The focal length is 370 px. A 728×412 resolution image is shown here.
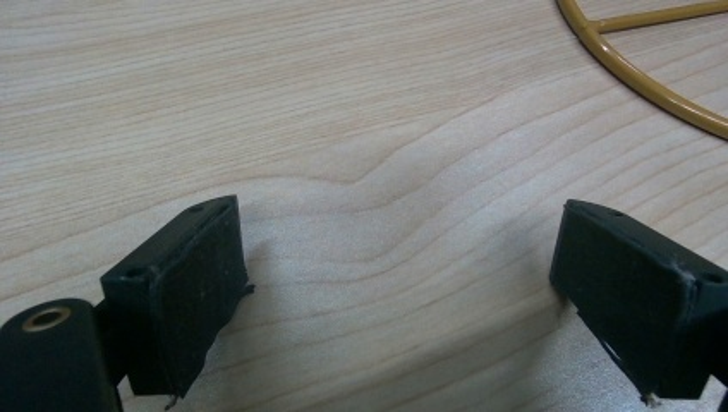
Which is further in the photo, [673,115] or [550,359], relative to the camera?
[673,115]

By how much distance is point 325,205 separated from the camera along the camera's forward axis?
11.1cm

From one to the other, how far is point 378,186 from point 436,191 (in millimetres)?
18

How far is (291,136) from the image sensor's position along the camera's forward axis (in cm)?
12.1

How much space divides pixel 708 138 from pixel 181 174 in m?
0.170

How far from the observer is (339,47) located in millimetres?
139

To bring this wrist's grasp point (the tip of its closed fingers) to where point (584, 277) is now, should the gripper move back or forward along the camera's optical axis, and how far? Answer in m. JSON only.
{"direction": "back", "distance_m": 0.038}

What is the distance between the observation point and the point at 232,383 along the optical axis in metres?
0.091

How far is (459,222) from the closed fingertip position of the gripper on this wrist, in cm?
1.9

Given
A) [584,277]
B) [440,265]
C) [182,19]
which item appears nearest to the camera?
[584,277]

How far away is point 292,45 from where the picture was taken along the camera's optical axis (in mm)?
140

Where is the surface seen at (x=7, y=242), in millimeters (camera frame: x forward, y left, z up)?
(106, 102, -10)

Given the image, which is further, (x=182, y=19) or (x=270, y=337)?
(x=182, y=19)

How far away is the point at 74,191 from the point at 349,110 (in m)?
0.089

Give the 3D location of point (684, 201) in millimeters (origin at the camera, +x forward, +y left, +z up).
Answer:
(110, -95, 1)

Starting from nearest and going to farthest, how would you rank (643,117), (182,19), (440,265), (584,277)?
(584,277) < (440,265) < (643,117) < (182,19)

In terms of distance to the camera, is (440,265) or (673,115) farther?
(673,115)

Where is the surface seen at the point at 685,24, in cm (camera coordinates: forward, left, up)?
(14.4, -12.5, 7.0)

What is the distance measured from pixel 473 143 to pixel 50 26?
0.547ft

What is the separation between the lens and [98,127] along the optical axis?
123mm

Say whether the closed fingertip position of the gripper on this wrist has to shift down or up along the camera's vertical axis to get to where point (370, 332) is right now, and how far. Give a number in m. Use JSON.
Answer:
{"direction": "down", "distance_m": 0.025}

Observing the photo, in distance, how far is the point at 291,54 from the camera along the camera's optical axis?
0.138m

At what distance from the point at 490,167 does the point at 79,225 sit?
0.124 meters

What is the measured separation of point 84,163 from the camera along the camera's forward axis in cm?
11.7

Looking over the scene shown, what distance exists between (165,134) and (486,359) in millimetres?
118

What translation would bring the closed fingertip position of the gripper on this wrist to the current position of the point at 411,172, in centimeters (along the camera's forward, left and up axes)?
(0.2, -0.5, 1.8)

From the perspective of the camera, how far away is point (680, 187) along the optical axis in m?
0.112
